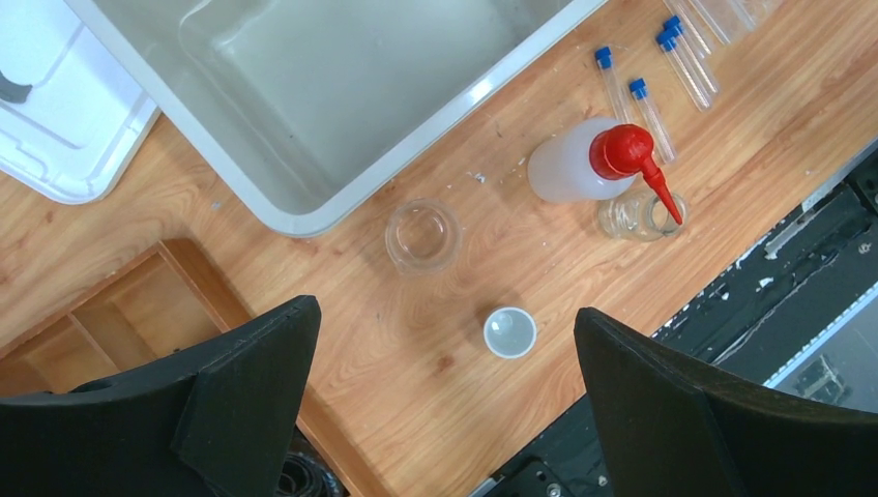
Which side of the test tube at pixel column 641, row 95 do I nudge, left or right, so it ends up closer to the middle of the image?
right
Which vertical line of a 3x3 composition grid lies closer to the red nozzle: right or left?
right
